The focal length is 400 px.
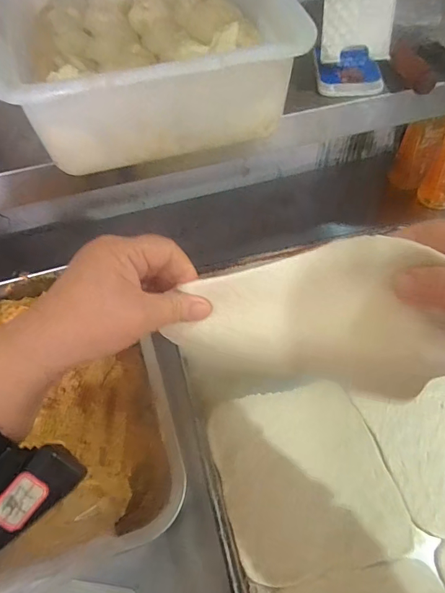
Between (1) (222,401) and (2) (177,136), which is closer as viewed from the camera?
(2) (177,136)

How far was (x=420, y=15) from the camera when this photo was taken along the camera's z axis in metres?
0.465

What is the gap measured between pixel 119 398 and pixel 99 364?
51 millimetres

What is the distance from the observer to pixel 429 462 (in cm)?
43.9

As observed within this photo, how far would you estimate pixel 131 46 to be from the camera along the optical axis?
0.426 m

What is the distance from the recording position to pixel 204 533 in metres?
0.457

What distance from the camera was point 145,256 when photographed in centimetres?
26.3

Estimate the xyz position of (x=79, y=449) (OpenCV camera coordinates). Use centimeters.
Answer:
(-16.6, 17.8, 45.3)

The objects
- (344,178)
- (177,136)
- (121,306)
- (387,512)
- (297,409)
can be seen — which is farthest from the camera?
(344,178)

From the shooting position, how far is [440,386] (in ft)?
1.641

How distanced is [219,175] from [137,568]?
70.4 centimetres

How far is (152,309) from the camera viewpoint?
10.02 inches

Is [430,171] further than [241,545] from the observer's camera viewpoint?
Yes

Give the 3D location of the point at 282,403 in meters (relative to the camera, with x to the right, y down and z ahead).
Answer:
(0.073, 0.132, 0.484)

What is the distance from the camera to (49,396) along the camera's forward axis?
452 mm

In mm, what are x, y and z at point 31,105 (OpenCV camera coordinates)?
(-140, -140, 304)

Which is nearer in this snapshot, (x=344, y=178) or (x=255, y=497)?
(x=255, y=497)

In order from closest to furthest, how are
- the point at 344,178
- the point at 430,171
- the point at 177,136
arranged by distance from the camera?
the point at 177,136 < the point at 430,171 < the point at 344,178

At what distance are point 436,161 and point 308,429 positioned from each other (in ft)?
1.814

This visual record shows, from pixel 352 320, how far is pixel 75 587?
40.9 centimetres

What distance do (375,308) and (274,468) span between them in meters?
0.262

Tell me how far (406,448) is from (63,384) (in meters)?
0.402

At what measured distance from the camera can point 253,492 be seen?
423mm
